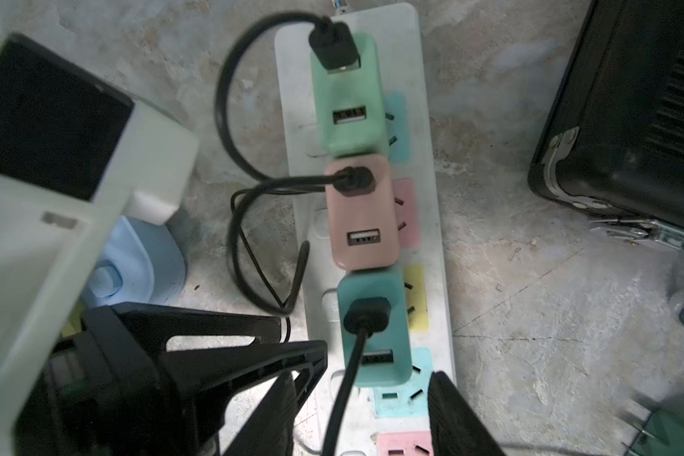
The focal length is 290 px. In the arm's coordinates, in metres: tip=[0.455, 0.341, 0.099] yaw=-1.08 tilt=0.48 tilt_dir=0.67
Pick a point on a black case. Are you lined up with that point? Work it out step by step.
Black case: at (657, 93)
Spot straight below the gripper: (361, 371)
Gap right in the picture ≈ 0.110 m
Gap up in the picture ≈ 0.099 m
Picture right, in the arm's axes = (cos(yaw), sin(yaw)) = (cos(-1.08), sin(-1.08)) = (0.471, -0.882)
Picture up, in the arm's axes = (-sin(yaw), cos(yaw)) = (0.882, 0.471)
Move = gap right * picture right + gap up * picture up = 0.110 * (0.471, -0.882) + 0.099 * (0.882, 0.471) = (0.139, -0.050) m
Goal = tip + move = (0.455, 0.341) + (0.139, -0.050) = (0.594, 0.291) m
Distance to move = sqrt(0.139^2 + (-0.050)^2) = 0.148 m
Lined up (within 0.02 m)? 0.148 >= 0.02, so no
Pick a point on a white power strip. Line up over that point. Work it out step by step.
White power strip: at (390, 24)
Spot straight below the gripper: (361, 371)
Gap right in the picture ≈ 0.011 m
Gap up in the picture ≈ 0.150 m
Picture right, in the arm's axes = (cos(yaw), sin(yaw)) = (cos(-1.08), sin(-1.08)) = (0.471, -0.882)
Picture up, in the arm's axes = (-sin(yaw), cos(yaw)) = (0.882, 0.471)
Move = gap right * picture right + gap up * picture up = 0.011 * (0.471, -0.882) + 0.150 * (0.882, 0.471) = (0.137, 0.061) m
Goal = tip + move = (0.455, 0.341) + (0.137, 0.061) = (0.592, 0.402) m
Distance to move = sqrt(0.137^2 + 0.061^2) = 0.150 m
Lined up before moving (within 0.02 m)? 0.150 >= 0.02, so no
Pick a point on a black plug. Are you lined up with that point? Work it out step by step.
Black plug: at (334, 47)
Spot straight below the gripper: (361, 371)
Gap right in the picture ≈ -0.008 m
Gap up in the picture ≈ 0.103 m
Picture right, in the arm's axes = (cos(yaw), sin(yaw)) = (cos(-1.08), sin(-1.08)) = (0.471, -0.882)
Picture up, in the arm's axes = (-sin(yaw), cos(yaw)) = (0.882, 0.471)
Move = gap right * picture right + gap up * picture up = -0.008 * (0.471, -0.882) + 0.103 * (0.882, 0.471) = (0.087, 0.056) m
Goal = tip + move = (0.455, 0.341) + (0.087, 0.056) = (0.542, 0.397) m
Distance to move = sqrt(0.087^2 + 0.056^2) = 0.103 m
Lined up (within 0.02 m)? 0.103 >= 0.02, so no
